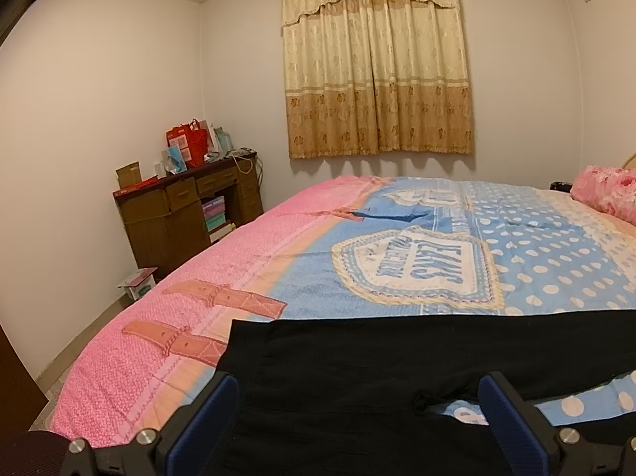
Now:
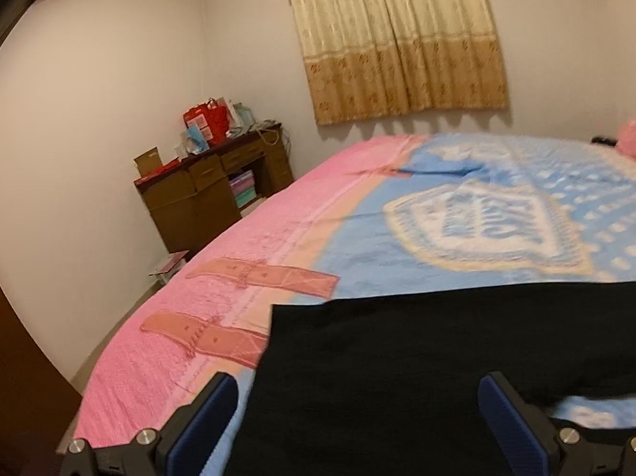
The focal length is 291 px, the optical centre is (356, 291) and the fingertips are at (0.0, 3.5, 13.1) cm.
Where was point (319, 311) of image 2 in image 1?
[267, 327]
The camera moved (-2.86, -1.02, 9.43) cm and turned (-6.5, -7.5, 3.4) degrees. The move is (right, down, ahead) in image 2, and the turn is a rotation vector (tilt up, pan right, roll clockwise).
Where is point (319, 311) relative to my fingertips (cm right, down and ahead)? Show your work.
In image 1: (267, 327)
Lens distortion: too large to triangulate
Depth ≈ 30.7 cm
Right of the camera = (x − centre x) × depth ÷ focal length = (319 − 356) × 30.7 ÷ 291 = -3.9 cm
Down from the camera = (y − centre y) × depth ÷ focal length = (311 − 291) × 30.7 ÷ 291 = 2.1 cm
Offset = (right, down, depth) − fingertips = (-3.9, 2.1, 30.7) − (0.0, 3.5, 13.1) = (-3.9, -1.4, 17.6) cm
Would closing now pinch that exact spot? no
